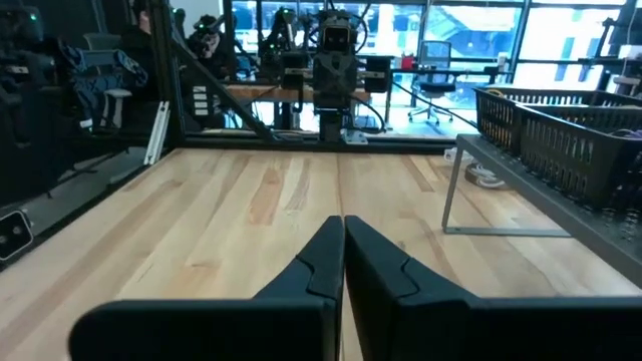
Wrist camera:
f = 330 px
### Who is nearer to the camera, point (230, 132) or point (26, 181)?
Point (230, 132).

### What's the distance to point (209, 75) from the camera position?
Around 70.2cm.

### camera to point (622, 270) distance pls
Around 19.0cm.

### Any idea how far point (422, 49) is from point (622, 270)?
Around 377.5cm.

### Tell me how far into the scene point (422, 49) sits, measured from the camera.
Around 354.3cm.

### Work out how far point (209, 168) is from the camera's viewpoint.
Around 64.2cm.

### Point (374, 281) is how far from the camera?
Around 7.5cm.

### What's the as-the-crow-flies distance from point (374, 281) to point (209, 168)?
Around 61.2cm.

